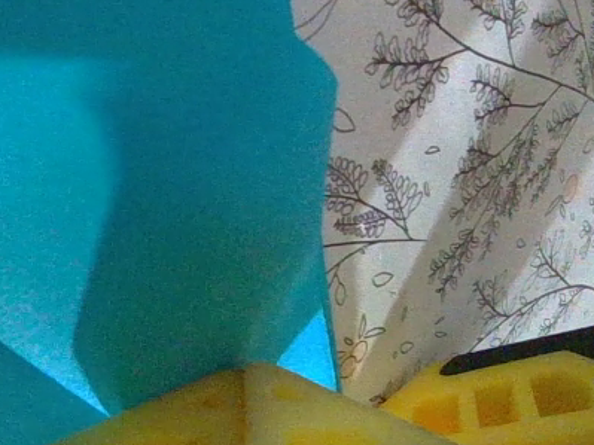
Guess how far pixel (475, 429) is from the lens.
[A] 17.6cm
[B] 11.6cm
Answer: [B]
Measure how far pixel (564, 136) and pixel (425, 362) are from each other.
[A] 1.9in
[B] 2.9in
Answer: [B]
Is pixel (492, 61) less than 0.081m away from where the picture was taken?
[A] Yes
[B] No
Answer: [B]
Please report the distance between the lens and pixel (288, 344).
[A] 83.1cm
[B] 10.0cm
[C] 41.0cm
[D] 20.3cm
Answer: [B]
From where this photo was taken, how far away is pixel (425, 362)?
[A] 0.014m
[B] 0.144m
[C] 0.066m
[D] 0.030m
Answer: [B]
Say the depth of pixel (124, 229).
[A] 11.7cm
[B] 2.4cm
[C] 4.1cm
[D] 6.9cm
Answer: [D]
